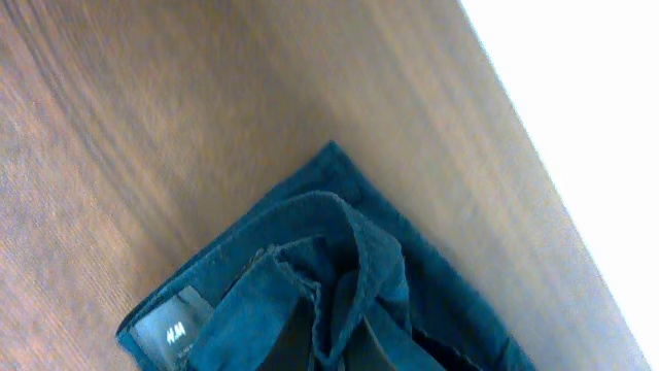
Tell me the distance from the viewpoint to the point at (40, 107).
Answer: 7.5 inches.
Tell me the distance from the viewpoint to the point at (104, 190).
Answer: 7.8 inches.
Tell me the distance from the viewpoint to the point at (373, 131).
Answer: 12.1 inches.
